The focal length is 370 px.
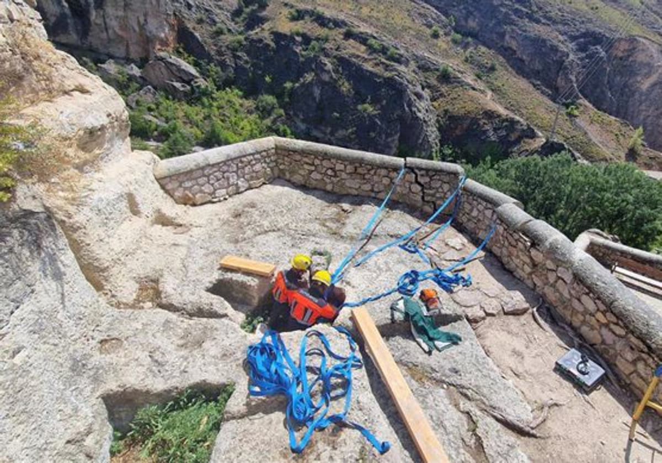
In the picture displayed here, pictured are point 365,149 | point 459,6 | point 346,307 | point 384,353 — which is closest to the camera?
point 384,353

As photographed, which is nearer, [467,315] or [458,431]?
[458,431]

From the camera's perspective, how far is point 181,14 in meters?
53.5

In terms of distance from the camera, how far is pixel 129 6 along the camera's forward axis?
46.9 metres

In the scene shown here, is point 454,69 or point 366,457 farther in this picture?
point 454,69

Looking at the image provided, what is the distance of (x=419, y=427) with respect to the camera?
10.3 feet

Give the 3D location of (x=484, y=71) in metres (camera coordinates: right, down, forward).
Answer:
(26.33, -27.37, 62.84)

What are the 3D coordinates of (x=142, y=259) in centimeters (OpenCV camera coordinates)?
(-232, 34, 451)

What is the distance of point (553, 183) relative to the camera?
10.5 metres

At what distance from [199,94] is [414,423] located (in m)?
53.1

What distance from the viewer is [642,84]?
63.9 metres

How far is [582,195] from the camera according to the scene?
962cm

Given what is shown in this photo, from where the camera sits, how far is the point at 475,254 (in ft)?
19.3

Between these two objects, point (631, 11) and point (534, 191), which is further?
point (631, 11)

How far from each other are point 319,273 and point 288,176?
364 cm

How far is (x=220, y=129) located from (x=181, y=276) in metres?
42.6

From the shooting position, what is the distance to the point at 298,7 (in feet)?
197

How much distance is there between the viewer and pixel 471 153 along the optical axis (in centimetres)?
5053

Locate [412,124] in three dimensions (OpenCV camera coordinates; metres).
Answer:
(11.14, -14.59, 49.88)

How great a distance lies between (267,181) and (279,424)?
16.7ft

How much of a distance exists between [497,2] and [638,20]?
28169mm

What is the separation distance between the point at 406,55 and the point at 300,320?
59.4m

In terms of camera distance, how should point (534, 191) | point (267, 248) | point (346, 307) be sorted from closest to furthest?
point (346, 307)
point (267, 248)
point (534, 191)
